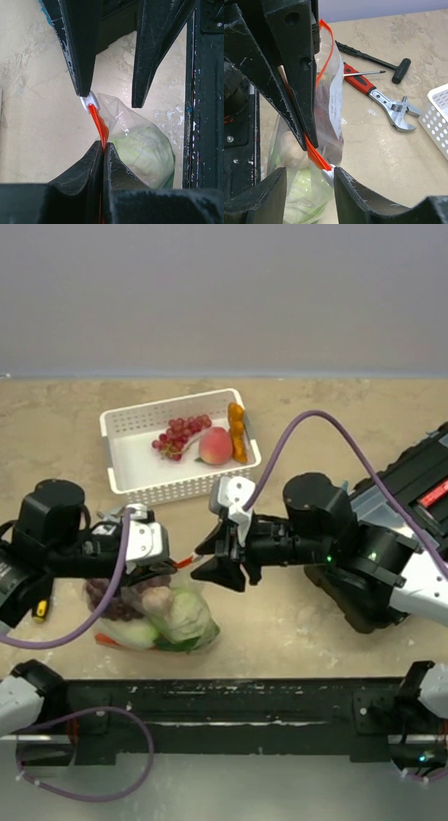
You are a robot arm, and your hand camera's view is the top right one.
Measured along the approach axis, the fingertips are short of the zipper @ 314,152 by 22mm.
